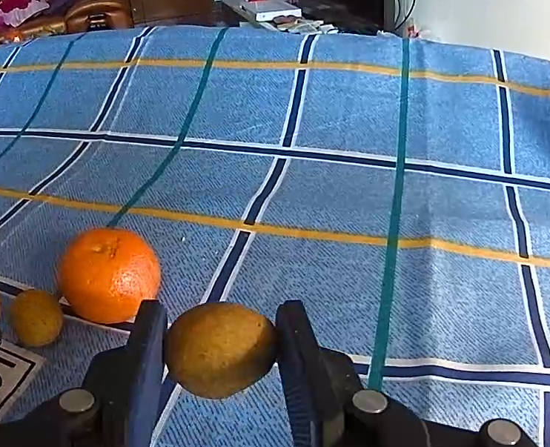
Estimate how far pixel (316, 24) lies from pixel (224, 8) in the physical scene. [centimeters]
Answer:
267.5 cm or so.
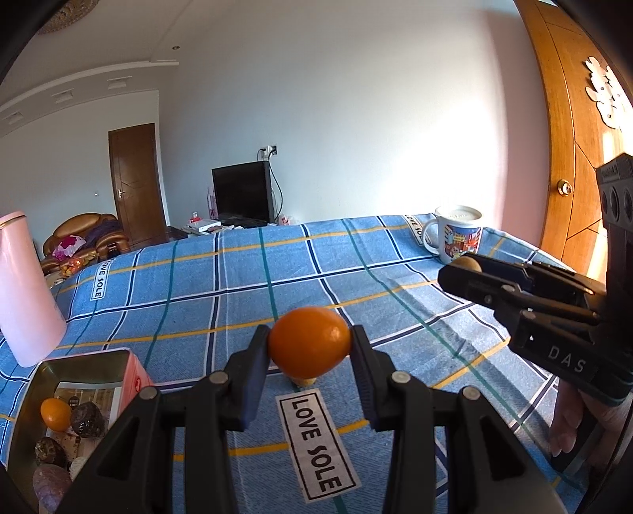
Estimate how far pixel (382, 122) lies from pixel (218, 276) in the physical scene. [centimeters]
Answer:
114.1 cm or so.
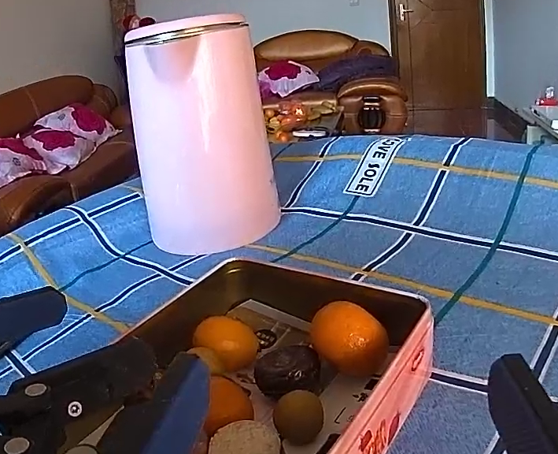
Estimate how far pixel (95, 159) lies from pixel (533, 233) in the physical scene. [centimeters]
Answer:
249.2 cm or so.
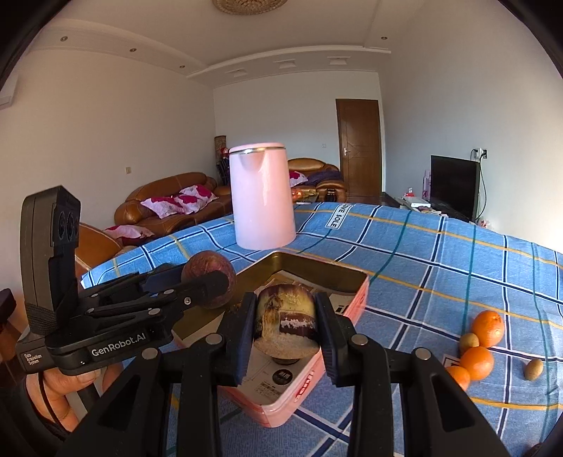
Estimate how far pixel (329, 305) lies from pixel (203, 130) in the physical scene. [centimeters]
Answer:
452.5 cm or so.
